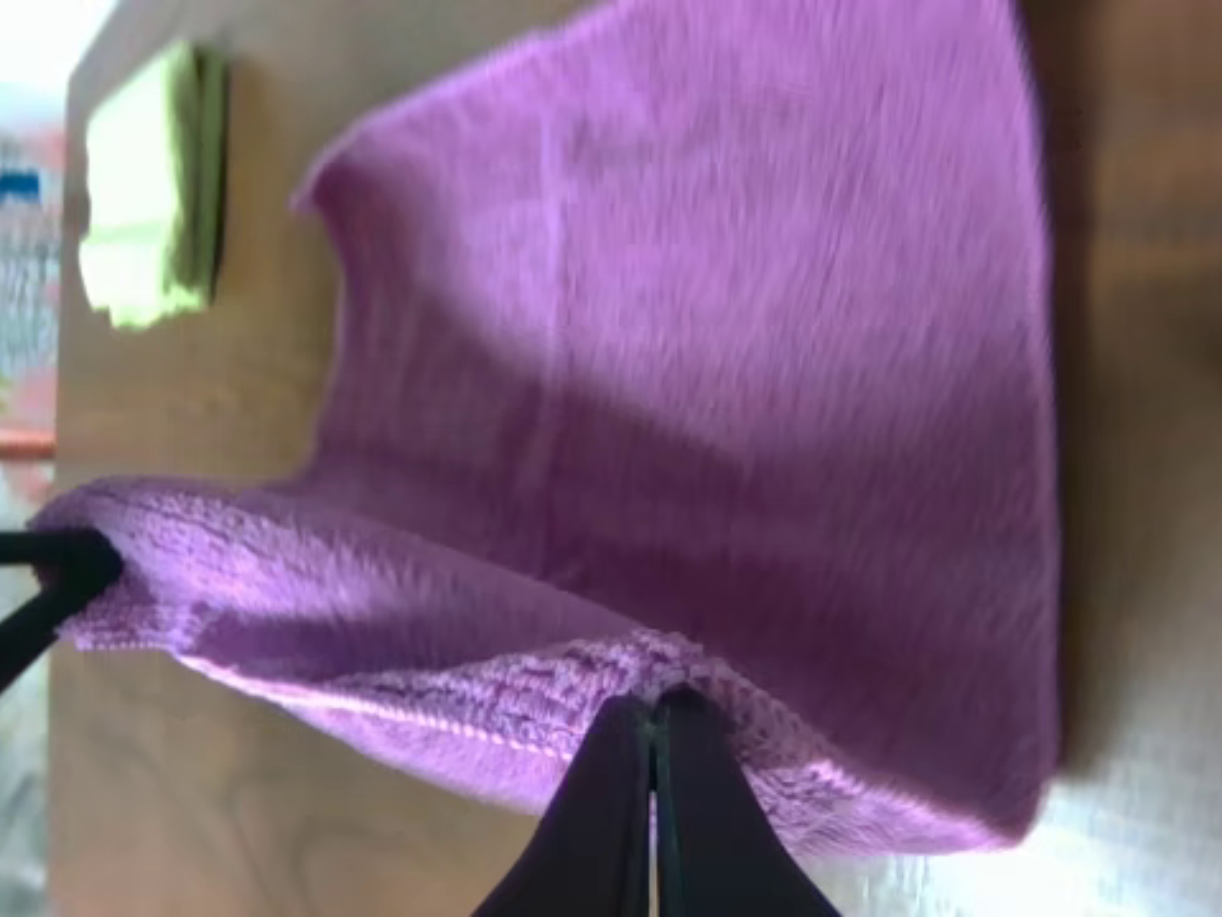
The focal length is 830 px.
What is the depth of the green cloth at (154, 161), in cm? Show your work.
True span ~ 15.8 cm
Edges: (144, 325), (161, 55)
Span in pixels = sqrt((161 - 144)**2 + (325 - 55)**2) = 271 px
Distance = focal length * true span / span in pixels = 830 * 15.8 / 271 = 48.4 cm
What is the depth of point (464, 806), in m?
0.288
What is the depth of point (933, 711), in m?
0.164
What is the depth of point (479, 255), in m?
0.278
